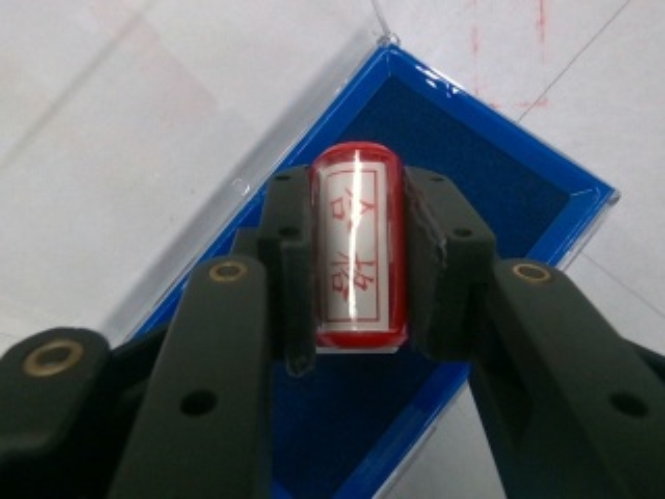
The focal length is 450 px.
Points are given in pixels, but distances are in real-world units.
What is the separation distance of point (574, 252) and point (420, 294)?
0.068m

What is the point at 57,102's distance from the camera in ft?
0.570

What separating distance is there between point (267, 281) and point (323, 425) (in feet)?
0.223

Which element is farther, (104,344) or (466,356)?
(466,356)

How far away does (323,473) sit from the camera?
12.6 centimetres

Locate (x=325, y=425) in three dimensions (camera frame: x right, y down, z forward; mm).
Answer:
(-2, 50, 129)

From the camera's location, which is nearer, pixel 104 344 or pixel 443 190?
pixel 104 344

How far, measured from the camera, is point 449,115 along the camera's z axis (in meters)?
0.139

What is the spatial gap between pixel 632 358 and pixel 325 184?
69 mm

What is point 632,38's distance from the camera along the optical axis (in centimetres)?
15.2

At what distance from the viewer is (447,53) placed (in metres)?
0.159

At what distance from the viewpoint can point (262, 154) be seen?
160mm

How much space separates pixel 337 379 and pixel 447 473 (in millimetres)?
44

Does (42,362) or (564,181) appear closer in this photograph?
(42,362)

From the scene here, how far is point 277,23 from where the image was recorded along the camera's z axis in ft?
0.554

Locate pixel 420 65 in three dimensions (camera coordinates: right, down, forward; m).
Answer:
(0.028, -0.057, 0.141)

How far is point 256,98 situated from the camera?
164 millimetres

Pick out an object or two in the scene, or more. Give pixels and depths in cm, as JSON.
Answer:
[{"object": "blue box", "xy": [495, 181], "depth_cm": 13.4}, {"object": "red stamp", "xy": [358, 250], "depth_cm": 10.1}]
